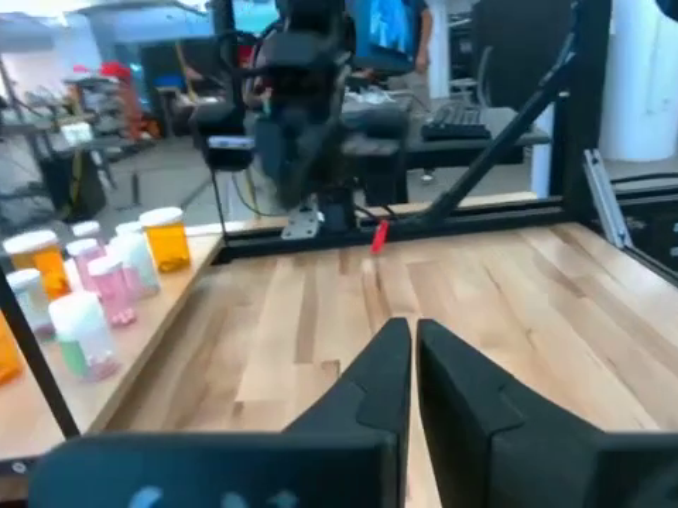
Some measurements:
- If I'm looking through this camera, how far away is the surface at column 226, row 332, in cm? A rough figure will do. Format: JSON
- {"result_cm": 49}
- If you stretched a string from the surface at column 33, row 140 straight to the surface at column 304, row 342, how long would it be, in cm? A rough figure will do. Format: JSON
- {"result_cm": 410}
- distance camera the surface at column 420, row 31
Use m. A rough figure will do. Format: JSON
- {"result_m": 1.42}
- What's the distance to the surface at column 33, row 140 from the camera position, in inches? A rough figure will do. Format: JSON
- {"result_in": 146}
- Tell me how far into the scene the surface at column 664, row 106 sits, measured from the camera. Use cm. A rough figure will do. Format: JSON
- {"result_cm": 338}
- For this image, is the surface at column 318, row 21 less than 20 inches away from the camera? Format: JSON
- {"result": true}
